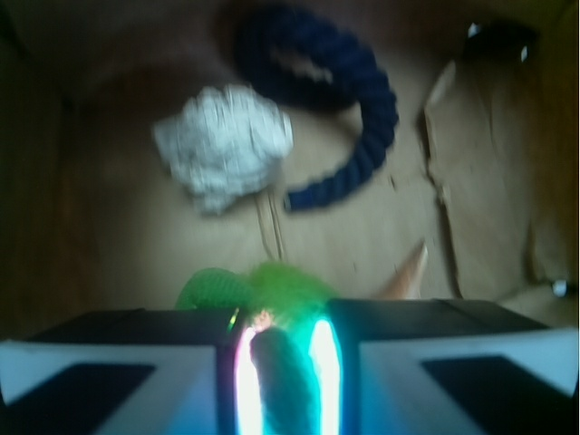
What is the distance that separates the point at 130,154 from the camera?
15.5 cm

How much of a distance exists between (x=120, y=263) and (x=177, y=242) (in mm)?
29

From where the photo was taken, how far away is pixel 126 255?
0.146m

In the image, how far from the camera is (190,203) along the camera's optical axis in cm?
15.4

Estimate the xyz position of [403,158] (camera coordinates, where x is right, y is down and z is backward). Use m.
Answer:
(0.075, -0.037, -0.172)

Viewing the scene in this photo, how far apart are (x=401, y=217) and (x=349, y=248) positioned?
0.116 ft

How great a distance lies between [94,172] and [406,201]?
16.9 cm

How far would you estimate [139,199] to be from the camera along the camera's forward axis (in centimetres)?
15.1

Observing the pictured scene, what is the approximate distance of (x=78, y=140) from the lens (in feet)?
0.502

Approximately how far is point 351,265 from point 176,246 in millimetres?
91

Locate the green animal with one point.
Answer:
(271, 300)

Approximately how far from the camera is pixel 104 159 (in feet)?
0.502

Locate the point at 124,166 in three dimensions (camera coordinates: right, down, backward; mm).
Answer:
(-79, -29, -154)

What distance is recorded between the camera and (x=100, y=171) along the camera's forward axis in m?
0.152

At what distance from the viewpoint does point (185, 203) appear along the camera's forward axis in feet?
0.504
